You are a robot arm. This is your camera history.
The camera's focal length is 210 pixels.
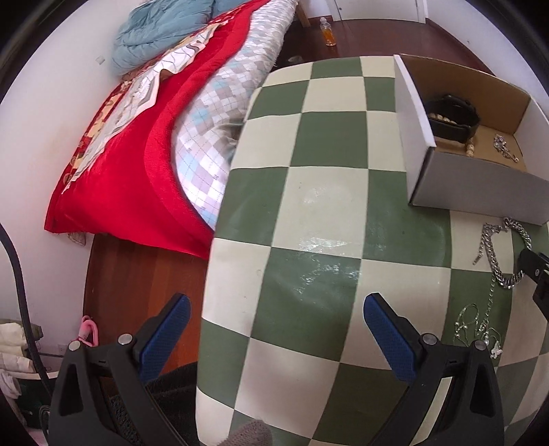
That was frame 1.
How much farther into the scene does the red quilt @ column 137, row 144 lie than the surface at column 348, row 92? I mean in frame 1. 5 cm.
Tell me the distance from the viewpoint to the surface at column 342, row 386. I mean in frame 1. 12 cm.
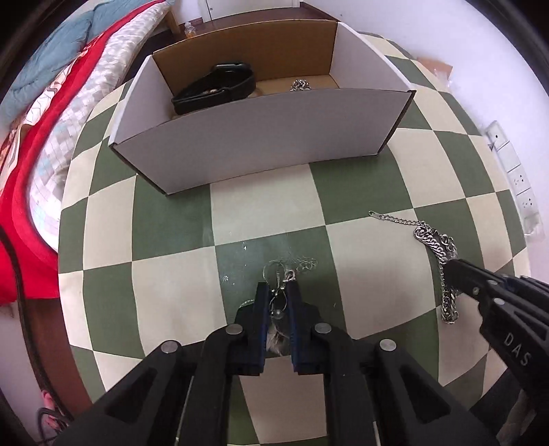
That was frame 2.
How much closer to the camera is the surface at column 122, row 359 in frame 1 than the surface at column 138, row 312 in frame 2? 8 cm.
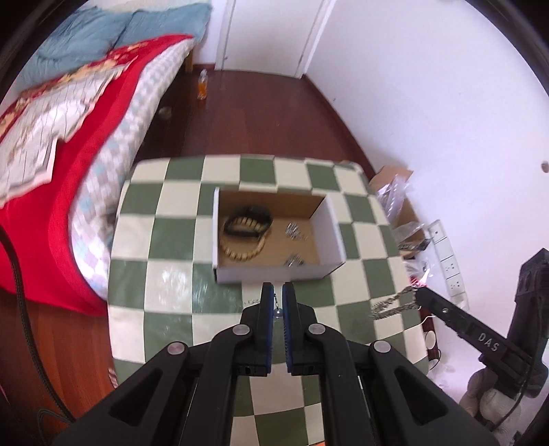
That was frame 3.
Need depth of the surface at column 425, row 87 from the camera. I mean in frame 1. 13 cm.
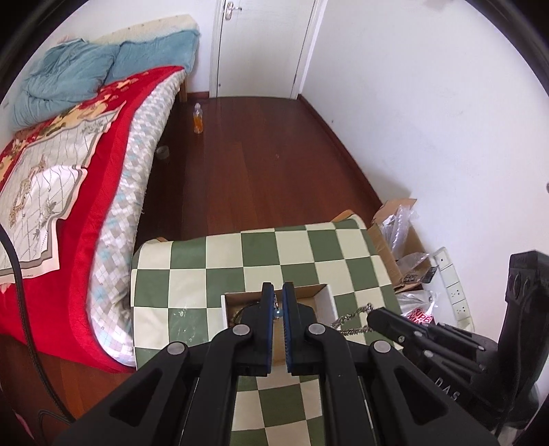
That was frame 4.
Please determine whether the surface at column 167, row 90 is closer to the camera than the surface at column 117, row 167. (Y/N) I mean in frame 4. N.
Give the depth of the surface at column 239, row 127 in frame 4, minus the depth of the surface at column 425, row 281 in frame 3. 80 cm.
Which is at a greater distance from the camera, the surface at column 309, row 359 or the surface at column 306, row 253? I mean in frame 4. The surface at column 306, row 253.
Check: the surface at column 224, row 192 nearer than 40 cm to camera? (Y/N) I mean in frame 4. N.
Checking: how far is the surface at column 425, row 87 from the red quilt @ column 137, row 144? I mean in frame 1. 38 cm.
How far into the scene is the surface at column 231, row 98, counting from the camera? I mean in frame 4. 173 cm.
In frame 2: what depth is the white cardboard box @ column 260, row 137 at 11 cm.
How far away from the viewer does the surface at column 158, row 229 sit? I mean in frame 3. 31 cm.
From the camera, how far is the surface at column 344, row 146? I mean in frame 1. 18 cm.
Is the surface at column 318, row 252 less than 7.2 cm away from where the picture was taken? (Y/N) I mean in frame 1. N.
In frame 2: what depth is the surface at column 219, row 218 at 14 cm.
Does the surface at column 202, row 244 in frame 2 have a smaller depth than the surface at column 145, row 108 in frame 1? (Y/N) Y.
